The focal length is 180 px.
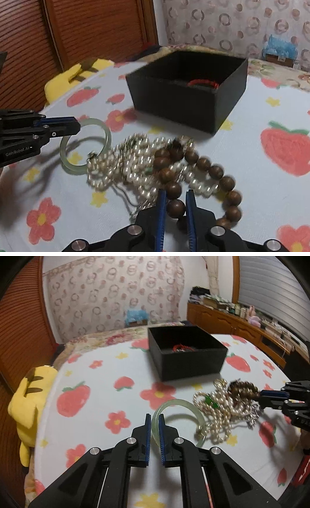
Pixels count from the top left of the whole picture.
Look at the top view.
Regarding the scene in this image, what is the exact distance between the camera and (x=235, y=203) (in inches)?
4.82

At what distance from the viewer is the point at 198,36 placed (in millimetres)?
1983

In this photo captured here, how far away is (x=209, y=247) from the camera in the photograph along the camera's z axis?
6.2 cm

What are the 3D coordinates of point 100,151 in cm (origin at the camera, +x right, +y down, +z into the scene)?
(-6.7, 3.0, 21.3)

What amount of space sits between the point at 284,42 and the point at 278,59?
0.291 meters

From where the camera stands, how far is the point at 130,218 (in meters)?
0.139

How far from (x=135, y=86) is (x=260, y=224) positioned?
21.0 cm

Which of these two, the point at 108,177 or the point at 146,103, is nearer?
the point at 108,177

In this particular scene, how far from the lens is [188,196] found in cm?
10.5

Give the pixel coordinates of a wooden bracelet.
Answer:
(200, 176)

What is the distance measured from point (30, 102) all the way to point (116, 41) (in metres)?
0.658

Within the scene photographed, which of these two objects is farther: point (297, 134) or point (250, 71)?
point (250, 71)

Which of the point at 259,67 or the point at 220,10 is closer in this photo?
the point at 259,67

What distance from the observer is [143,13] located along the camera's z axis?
1.202 m

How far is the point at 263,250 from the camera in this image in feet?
0.175

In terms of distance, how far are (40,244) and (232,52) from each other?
223.7 centimetres

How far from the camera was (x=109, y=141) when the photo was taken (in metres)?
0.219

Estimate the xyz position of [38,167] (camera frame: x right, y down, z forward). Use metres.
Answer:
(-0.169, 0.052, 0.217)
